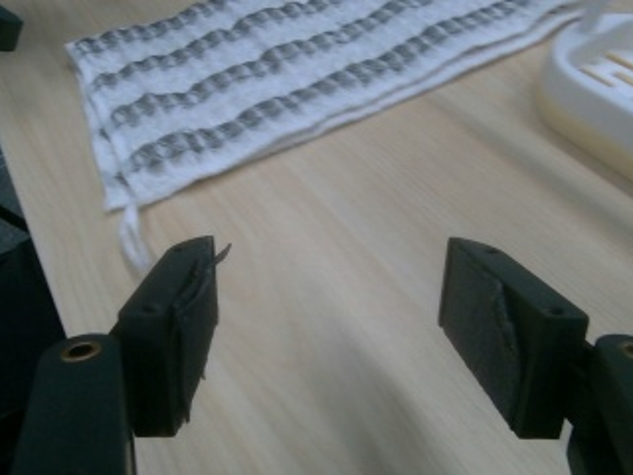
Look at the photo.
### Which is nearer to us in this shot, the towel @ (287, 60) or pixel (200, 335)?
pixel (200, 335)

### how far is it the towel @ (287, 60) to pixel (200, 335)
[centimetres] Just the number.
18.7

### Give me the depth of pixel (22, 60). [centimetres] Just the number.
24.4

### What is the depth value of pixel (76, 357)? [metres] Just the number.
0.061

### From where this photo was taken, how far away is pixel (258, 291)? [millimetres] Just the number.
156

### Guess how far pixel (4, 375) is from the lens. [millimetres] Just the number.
263

